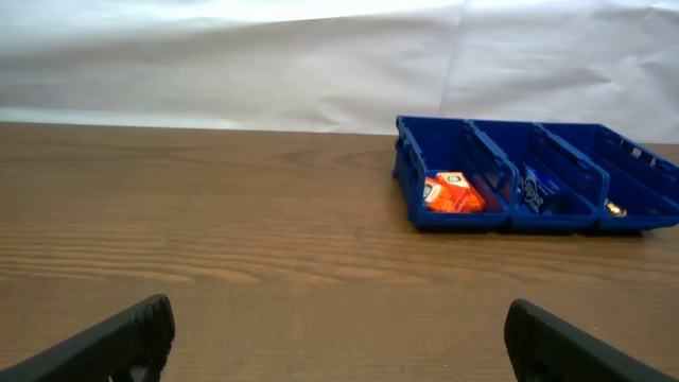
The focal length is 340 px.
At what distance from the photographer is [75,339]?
71 mm

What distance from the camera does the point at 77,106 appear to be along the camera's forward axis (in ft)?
1.829

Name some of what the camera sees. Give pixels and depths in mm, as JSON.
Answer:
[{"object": "tray", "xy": [408, 174], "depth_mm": 402}, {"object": "white backdrop", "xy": [265, 64], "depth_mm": 533}]

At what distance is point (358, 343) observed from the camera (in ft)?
0.872

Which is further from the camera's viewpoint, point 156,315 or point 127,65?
point 127,65

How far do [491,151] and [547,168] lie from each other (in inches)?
4.45

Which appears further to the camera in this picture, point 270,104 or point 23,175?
point 270,104

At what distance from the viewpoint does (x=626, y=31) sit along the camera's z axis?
52.5 cm

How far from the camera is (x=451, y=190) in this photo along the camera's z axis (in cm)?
39.0

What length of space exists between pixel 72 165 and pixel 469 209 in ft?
1.699

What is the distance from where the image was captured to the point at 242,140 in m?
0.556

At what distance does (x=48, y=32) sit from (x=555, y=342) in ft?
2.250

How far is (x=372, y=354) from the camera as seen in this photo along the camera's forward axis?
258 millimetres

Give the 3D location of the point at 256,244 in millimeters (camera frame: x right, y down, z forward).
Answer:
(-78, 54, 353)

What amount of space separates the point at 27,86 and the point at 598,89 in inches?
36.65

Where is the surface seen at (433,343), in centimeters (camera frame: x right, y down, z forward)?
(8.0, 11.9, 26.9)

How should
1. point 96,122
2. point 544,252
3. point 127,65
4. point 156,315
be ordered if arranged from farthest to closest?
point 96,122 > point 127,65 > point 544,252 > point 156,315

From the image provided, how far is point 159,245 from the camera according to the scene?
0.344m
